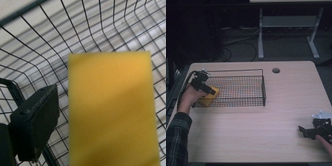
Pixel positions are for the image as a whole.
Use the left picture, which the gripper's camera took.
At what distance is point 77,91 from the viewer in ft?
0.398

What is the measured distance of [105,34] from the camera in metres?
0.159

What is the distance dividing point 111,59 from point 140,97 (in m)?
0.039

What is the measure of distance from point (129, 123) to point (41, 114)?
6.9 cm

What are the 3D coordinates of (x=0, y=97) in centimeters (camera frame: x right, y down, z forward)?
(-8.6, 1.5, 17.0)

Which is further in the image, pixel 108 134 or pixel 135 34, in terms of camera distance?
pixel 135 34

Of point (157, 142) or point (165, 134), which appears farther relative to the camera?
point (165, 134)

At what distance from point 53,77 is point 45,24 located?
6.1 cm

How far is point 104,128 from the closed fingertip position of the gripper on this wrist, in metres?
0.029

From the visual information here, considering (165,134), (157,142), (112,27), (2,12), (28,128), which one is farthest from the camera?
(2,12)

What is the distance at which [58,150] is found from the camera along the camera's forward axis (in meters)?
0.152

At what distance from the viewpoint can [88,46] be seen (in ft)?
0.526

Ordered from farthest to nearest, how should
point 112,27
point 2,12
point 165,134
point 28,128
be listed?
point 2,12 > point 112,27 > point 165,134 > point 28,128

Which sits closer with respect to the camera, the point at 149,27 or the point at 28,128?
the point at 28,128

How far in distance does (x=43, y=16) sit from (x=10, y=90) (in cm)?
8.7

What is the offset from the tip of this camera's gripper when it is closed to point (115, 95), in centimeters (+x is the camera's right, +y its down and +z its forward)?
(0.1, 0.2, 0.5)

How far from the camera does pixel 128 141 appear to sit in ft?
0.361

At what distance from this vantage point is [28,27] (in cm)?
17.5

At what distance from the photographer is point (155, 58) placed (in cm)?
14.6

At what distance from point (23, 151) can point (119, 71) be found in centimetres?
8.4

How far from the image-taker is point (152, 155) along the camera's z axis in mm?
107

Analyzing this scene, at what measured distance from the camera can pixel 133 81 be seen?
115 millimetres

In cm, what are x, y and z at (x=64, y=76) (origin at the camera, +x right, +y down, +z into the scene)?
(-1.8, -0.7, 16.0)

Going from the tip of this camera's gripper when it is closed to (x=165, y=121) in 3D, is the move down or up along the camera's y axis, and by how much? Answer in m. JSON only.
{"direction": "down", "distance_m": 0.030}

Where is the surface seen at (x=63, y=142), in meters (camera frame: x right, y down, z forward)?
(-0.019, 0.059, 0.153)

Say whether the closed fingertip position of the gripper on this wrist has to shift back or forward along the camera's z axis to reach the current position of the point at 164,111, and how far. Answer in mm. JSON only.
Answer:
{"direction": "forward", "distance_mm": 27}

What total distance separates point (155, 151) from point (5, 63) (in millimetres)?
168
